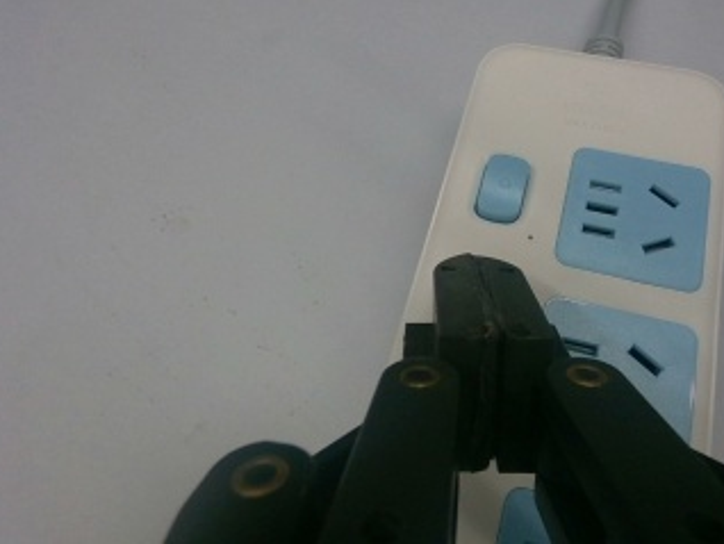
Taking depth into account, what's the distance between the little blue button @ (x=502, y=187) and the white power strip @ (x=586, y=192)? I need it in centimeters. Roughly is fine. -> Best guess: 2 centimeters.
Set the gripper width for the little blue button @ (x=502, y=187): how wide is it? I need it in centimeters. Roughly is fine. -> Somewhere near 1 centimeter.
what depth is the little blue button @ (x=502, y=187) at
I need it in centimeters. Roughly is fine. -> 12 centimeters.
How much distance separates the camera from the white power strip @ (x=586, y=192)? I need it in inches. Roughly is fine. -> The depth is 5 inches.
